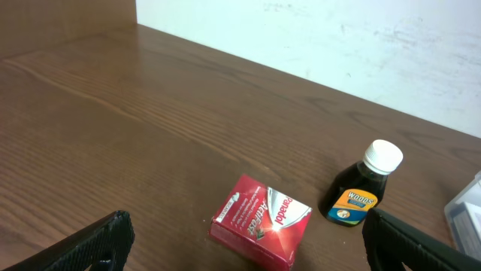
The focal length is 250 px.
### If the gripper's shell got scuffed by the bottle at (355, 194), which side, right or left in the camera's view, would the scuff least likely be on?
Left

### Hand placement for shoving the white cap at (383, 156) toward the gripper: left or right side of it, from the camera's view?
Right

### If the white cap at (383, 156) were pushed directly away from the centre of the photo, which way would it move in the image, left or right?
Right

